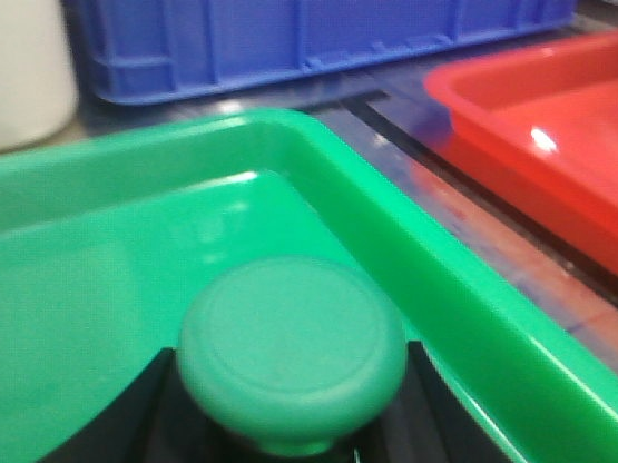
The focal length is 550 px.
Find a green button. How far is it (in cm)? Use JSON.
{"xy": [292, 358], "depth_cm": 8.1}
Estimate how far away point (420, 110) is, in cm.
38.4
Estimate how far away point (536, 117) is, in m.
0.37
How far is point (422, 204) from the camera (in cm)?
29.4
